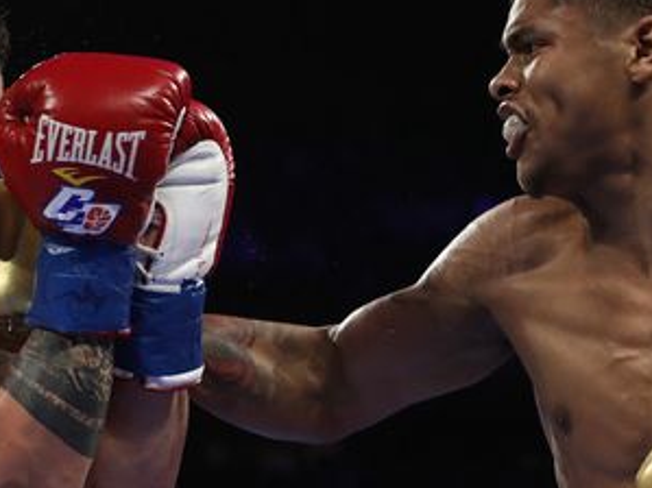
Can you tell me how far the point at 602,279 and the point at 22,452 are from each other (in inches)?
32.7

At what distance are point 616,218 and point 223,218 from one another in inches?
22.5

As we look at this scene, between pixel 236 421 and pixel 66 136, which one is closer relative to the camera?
pixel 66 136

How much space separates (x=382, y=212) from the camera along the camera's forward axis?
8617 millimetres

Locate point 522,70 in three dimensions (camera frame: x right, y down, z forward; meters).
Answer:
(0.25, -0.22, 2.44)

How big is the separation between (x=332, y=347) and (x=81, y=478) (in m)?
0.73

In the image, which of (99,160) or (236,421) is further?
(236,421)

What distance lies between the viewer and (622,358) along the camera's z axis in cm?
230

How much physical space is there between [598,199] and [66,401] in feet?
2.71

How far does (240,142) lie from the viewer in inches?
345

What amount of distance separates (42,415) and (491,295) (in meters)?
0.77

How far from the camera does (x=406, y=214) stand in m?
8.68

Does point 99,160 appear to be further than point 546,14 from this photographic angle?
No

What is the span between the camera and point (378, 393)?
2.56 m

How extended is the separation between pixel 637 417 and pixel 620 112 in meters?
0.40

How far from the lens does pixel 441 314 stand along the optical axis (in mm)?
2513

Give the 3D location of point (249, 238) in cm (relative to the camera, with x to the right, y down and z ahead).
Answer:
(-34, -2, 851)

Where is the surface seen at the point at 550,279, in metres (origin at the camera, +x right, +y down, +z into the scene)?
(0.29, 0.05, 2.42)

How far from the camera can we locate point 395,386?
8.39 feet

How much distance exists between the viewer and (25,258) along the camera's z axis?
2.12 meters

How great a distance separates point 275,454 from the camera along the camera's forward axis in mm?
8959
